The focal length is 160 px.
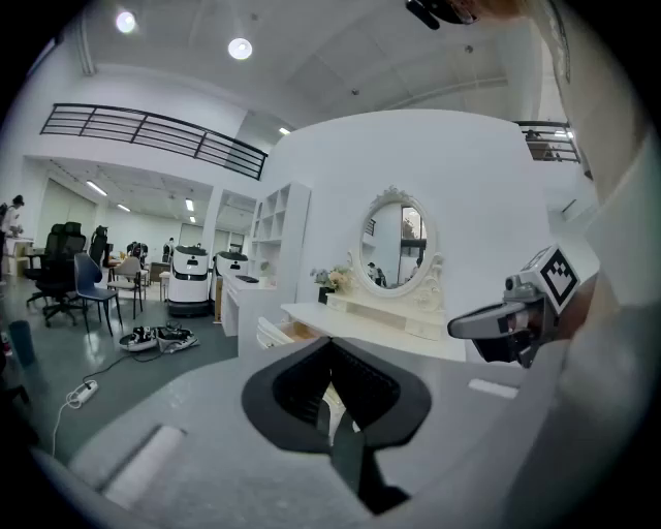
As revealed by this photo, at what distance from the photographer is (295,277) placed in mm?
1651

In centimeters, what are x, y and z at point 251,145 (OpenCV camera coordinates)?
(-206.5, -305.1, 325.3)

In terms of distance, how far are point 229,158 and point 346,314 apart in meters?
4.011

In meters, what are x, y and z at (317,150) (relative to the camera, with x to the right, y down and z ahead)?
(-0.165, -1.413, 1.726)

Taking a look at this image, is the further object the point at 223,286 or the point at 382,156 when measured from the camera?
the point at 223,286

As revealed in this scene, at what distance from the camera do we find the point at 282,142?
9.075ft

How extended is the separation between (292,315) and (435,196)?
42.23 inches

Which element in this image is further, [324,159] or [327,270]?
[324,159]

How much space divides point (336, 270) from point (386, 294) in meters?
0.417

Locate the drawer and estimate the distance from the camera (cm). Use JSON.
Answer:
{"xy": [276, 334], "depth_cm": 62.4}

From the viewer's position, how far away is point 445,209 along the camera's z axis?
2.403 feet

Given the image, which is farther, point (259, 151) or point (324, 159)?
point (259, 151)

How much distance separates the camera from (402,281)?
2.979 feet

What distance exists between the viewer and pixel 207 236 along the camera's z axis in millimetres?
2578

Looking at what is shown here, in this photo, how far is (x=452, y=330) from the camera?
0.192m

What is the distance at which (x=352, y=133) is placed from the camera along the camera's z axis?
1312 millimetres

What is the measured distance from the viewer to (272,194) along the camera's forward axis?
1.873m

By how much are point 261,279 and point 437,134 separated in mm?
1935
